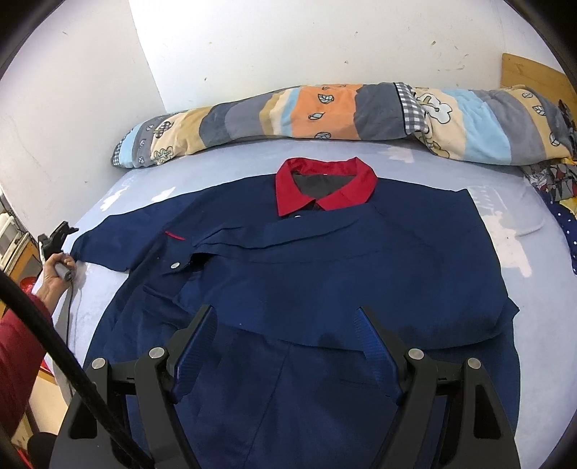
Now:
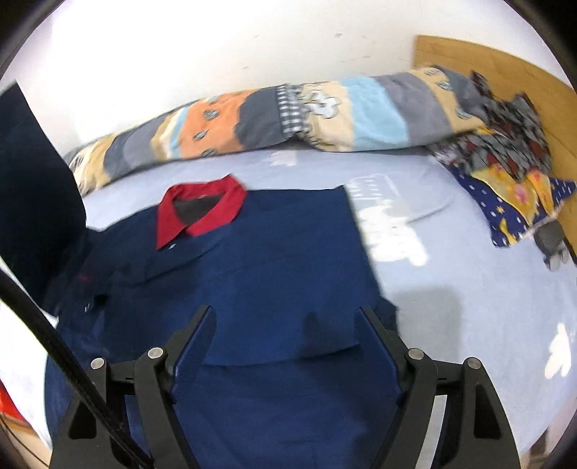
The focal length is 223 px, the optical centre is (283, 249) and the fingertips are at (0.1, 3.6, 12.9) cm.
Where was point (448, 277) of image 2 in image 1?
[543, 293]
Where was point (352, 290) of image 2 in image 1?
[485, 288]
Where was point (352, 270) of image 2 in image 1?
[485, 269]
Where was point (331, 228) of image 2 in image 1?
[463, 227]
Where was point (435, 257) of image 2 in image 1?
[535, 272]
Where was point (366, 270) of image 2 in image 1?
[497, 271]
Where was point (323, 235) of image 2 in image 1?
[457, 232]
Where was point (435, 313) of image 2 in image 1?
[536, 322]
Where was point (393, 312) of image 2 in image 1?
[515, 314]
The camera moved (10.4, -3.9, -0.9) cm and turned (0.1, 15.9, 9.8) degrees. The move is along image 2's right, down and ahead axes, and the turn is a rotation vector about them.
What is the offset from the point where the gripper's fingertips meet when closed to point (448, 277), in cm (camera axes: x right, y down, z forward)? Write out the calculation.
Match in image 1: (543, 293)
Lens distortion: too large to triangulate
Depth by eye: about 25.2 cm
Right of the camera: about 23.3 cm
Down from the camera: about 4.0 cm
From the fingertips = (right, down, depth) - fingertips = (23.3, 4.0, 25.2) - (0.1, 3.6, 12.9) = (23.2, 0.4, 12.3) cm
Is that point where the fingertips would close? no
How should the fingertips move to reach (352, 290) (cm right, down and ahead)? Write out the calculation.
Match in image 1: (485, 288)
Lens distortion: too large to triangulate
Depth by eye: about 24.9 cm
Right of the camera: about 8.1 cm
Down from the camera: about 4.8 cm
From the fingertips = (right, down, depth) - fingertips = (8.1, 4.8, 24.9) - (0.1, 3.6, 12.9) = (8.0, 1.2, 12.0) cm
Is that point where the fingertips would close? no
